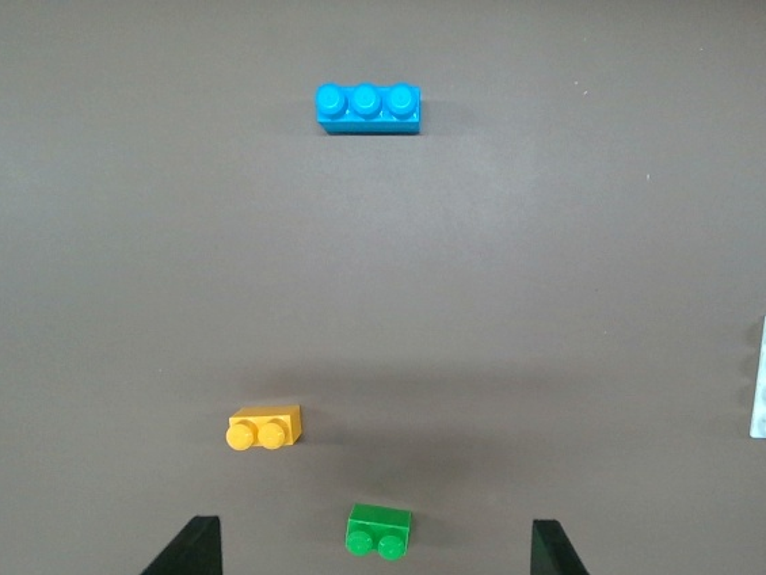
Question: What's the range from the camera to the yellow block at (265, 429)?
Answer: Around 0.503 meters

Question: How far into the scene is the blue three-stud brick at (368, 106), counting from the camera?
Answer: Around 0.462 meters

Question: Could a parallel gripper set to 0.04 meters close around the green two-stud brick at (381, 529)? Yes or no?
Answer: No

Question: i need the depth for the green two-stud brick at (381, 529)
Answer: Around 0.528 meters

